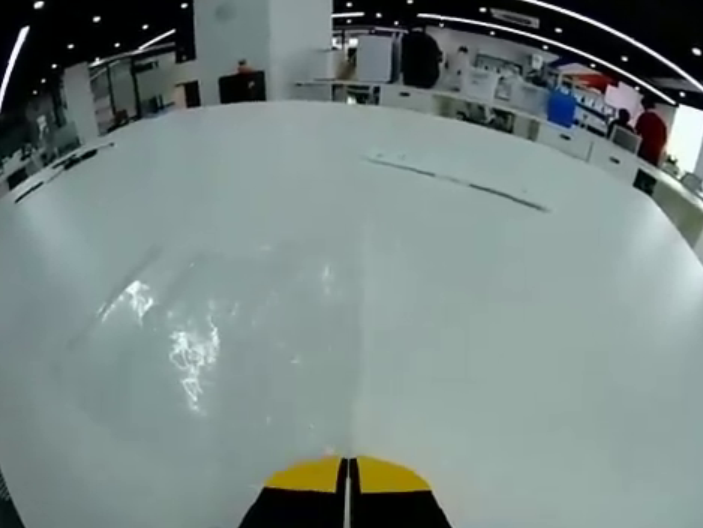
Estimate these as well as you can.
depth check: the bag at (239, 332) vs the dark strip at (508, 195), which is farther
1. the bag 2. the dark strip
2
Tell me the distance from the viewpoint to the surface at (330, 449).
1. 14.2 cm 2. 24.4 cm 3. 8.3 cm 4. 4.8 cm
1
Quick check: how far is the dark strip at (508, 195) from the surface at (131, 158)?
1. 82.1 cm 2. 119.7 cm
1
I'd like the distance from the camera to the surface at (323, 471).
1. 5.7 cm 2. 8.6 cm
2
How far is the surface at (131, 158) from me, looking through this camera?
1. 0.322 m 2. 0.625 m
2
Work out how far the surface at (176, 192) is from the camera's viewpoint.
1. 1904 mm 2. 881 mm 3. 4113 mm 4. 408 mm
4
